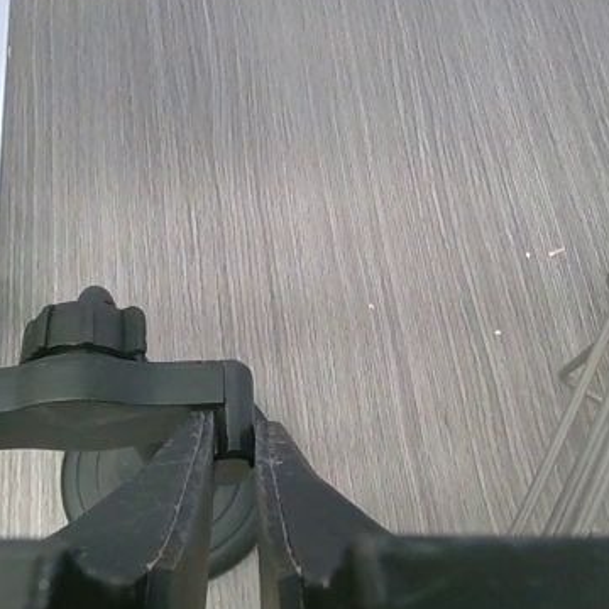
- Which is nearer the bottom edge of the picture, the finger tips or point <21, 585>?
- Point <21, 585>.
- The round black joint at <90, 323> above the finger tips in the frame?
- Yes.
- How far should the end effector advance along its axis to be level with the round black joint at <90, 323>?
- Approximately 1.9 cm.
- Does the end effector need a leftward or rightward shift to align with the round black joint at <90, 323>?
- Left.
